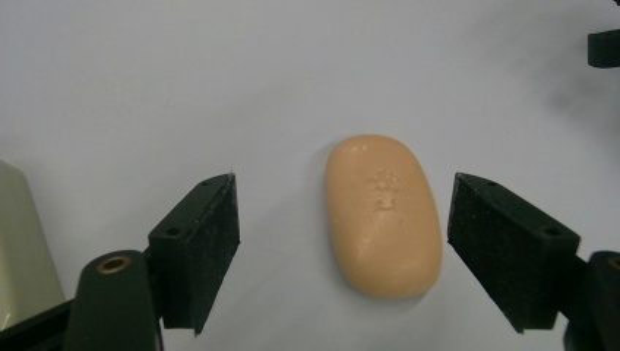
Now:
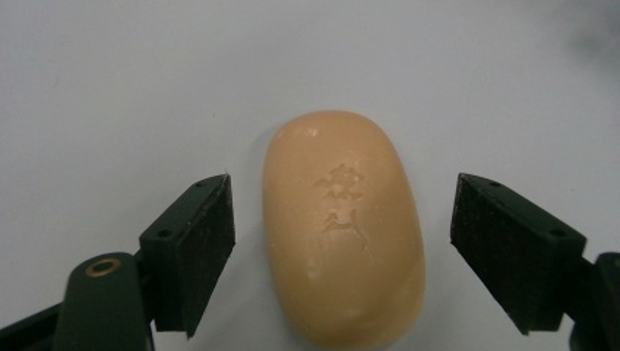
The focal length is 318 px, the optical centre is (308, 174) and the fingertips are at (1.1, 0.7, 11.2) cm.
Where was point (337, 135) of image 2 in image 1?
[380, 150]
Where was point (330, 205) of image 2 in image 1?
[377, 195]
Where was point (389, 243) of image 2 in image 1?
[418, 222]
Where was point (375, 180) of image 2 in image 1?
[407, 181]
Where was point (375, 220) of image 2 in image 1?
[408, 206]
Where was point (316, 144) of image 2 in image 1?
[366, 155]
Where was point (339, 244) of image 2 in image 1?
[384, 220]
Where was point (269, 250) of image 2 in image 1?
[331, 224]
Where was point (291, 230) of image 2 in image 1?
[350, 209]
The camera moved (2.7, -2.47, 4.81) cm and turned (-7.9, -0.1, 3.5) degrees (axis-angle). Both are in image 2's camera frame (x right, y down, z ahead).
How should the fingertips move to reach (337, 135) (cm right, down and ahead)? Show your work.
In image 1: (380, 150)
Lens distortion: small
Without the rotation = (380, 150) rotated by (7.9, 0.1, -3.5) degrees = (379, 101)
Parallax in x = 379 - 337 = 42 px
Pixels from centre = 379 - 308 = 71 px
Depth = (focal length * move right - pixels from centre * move ahead) / parallax = (318 * 2.7 - 71 * 4.81) / 42 = (858.6 - 341.51) / 42 = 517.09 / 42 = 12.3 cm
Right of the camera = (x - centre x) * depth / focal length = (337 - 308) * 12.3 / 318 = 1.1 cm
Down from the camera = (y - centre y) * depth / focal length = (135 - 174) * 12.3 / 318 = -1.5 cm
Offset = (right, down, depth) - fingertips = (1.1, -1.5, 12.3) - (1.1, 0.7, 11.2) = (0.0, -2.2, 1.1) cm
Between the fingers? no
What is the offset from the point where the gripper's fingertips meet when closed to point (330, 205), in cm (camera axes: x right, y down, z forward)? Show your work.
In image 1: (377, 195)
Lens distortion: small
Without the rotation = (377, 195) rotated by (7.9, 0.1, -3.5) degrees = (377, 147)
Parallax in y = 147 - 205 = -58 px
Pixels from centre = 147 - 174 = -27 px
Depth = (focal length * move down - pixels from centre * move ahead) / parallax = (318 * (-2.47) - (-27) * 4.81) / (-58) = (-785.46 - (-129.87)) / (-58) = -655.59 / (-58) = 11.3 cm
Right of the camera = (x - centre x) * depth / focal length = (330 - 308) * 11.3 / 318 = 0.8 cm
Down from the camera = (y - centre y) * depth / focal length = (205 - 174) * 11.3 / 318 = 1.1 cm
Offset = (right, down, depth) - fingertips = (0.8, 1.1, 11.3) - (1.1, 0.7, 11.2) = (-0.3, 0.4, 0.1) cm
Between the fingers? yes
